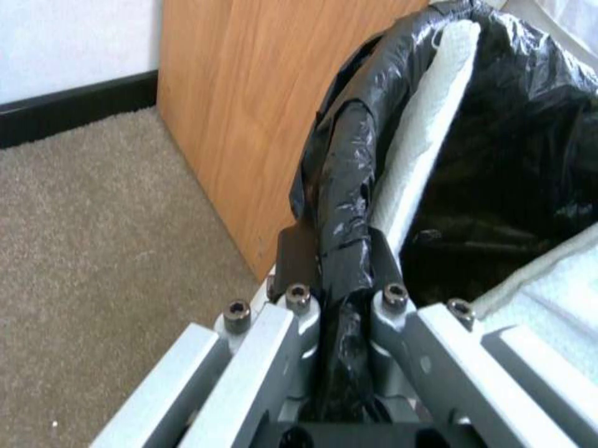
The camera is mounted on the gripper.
(1) Looking at this photo, what's the depth of the spot at pixel (x=271, y=97)?
Solution: 14.0 in
(2) does the camera sit more than 10 in from the spot at pixel (x=415, y=109)
Reply YES or NO.
Solution: NO
(3) Quick one: depth of the spot at pixel (x=270, y=214)?
Solution: 16.9 in
(4) For the spot at pixel (x=227, y=63) and the spot at pixel (x=262, y=25), which is farther from the camera?
Solution: the spot at pixel (x=227, y=63)
(5) Depth reading at the spot at pixel (x=588, y=45)?
Solution: 16.9 in
(6) What's the as-the-crow-flies distance from the spot at pixel (x=415, y=109) to the spot at pixel (x=588, y=45)?
Solution: 19.5 in
(7) Where along the depth axis is the spot at pixel (x=111, y=170), counting from the camera?
Solution: 18.5 in
(8) How far from the spot at pixel (x=271, y=97) is the spot at pixel (x=262, y=25)?
Solution: 2.3 in
